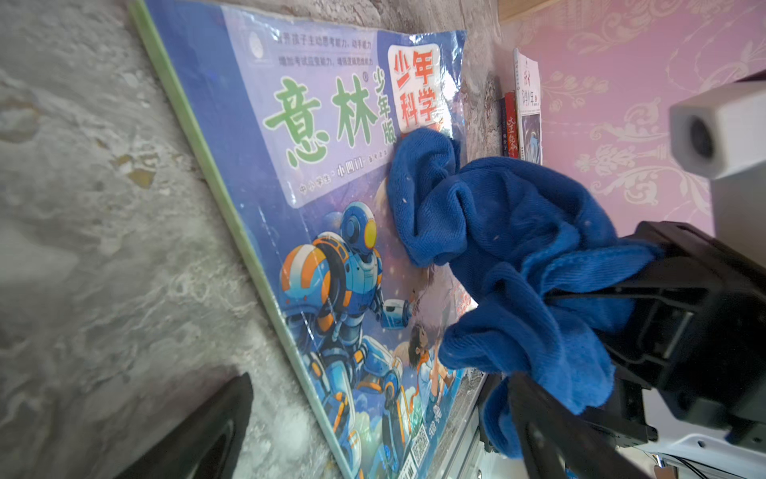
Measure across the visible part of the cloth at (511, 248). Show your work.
True span ~ 12.3 cm
Opposite edges: (469, 366), (541, 166)
Span in the image = sqrt((541 - 469)**2 + (366 - 166)**2) = 213 px
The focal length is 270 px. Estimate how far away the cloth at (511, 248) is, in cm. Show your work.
Distance = focal length * true span / span in the image = 270 * 12.3 / 213 = 15.6 cm
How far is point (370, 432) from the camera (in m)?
0.153
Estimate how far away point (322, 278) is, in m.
0.120
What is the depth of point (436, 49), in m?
0.200
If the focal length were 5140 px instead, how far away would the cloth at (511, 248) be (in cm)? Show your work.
Distance = focal length * true span / span in the image = 5140 * 12.3 / 213 = 296.8 cm
